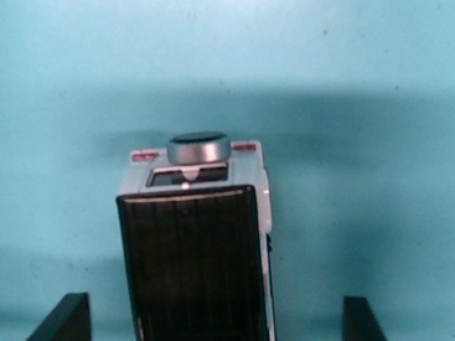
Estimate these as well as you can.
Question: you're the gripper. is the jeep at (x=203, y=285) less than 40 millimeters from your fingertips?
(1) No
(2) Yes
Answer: 2

